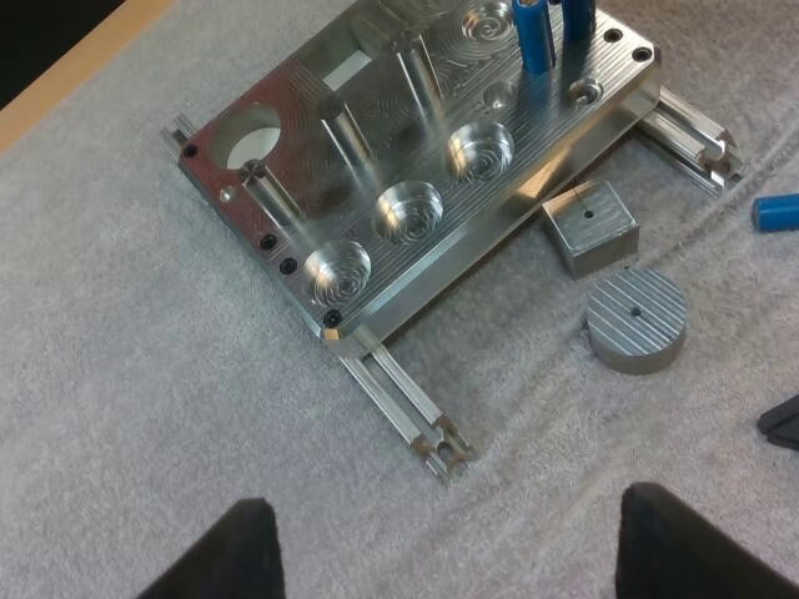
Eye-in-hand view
Q: how wide the grey disc at 637,317 is in metres? Answer in JSON.
A: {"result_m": 0.048}
Q: At what distance from the camera does the grey disc at 637,317 appear in metres? Answer in JSON.
A: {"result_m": 0.392}
Q: How far does the cylinder at 539,56 lie from the point of view of this shot in metres? Answer in JSON.
A: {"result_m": 0.423}
